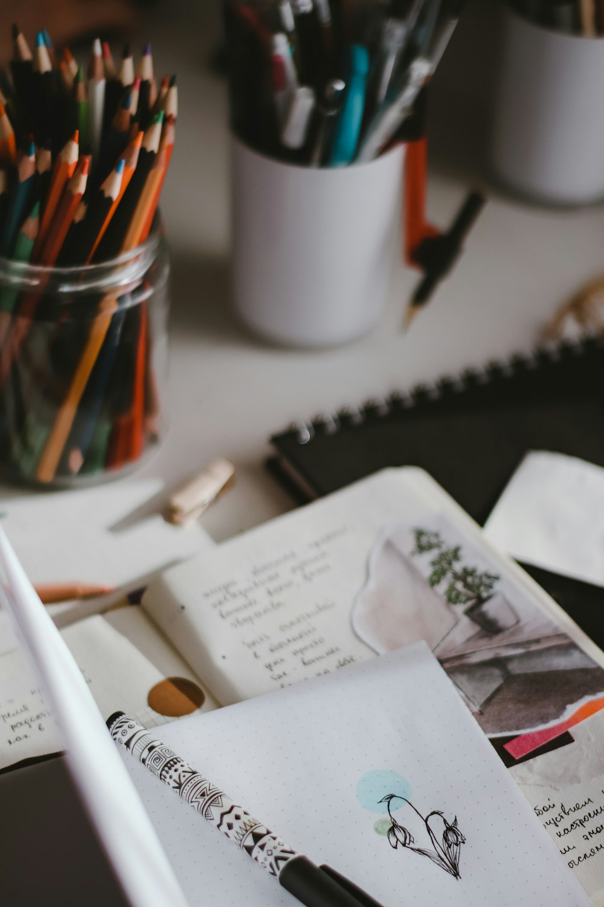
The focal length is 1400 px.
Input: Report the depth value at the teal pen @ (350,109). Answer in millimeters.
Output: In camera coordinates, the teal pen @ (350,109) has a depth of 660 mm.
Input: does the camera sit more than 300 mm from the white pen @ (404,95)
Reply YES or NO.
Output: YES
Input: Looking at this photo, is the white ceramic cup @ (312,245) or the point at (324,753) farther from where the picture was taken?
Output: Comparing how far the white ceramic cup @ (312,245) and the point at (324,753) are from the camera, the farther is the white ceramic cup @ (312,245).
Input: what is distance between the white pen @ (404,95) and the white ceramic cup @ (312,245)
Answer in millimeters.
Output: As the crow flies, the white pen @ (404,95) to the white ceramic cup @ (312,245) is 87 mm.
Input: Distance of the point at (302,728) relative to the orange colored pencil @ (75,391) (millimeters)?
Output: A straight line from the orange colored pencil @ (75,391) to the point at (302,728) would be 184 mm long.
